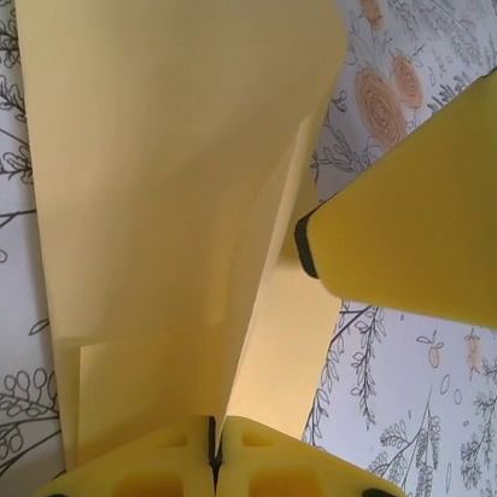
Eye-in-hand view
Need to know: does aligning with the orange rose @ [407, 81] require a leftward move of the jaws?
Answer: no
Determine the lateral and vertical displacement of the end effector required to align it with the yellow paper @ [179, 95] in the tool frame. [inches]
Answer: left: 0.3 in / up: 2.3 in
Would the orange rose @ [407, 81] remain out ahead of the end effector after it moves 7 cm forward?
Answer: yes
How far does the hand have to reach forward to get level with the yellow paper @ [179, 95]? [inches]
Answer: 2.2 in
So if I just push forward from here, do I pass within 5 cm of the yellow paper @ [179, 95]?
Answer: no
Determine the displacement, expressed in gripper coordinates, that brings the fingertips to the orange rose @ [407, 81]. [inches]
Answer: right: 3.7 in / up: 2.2 in / forward: 6.7 in
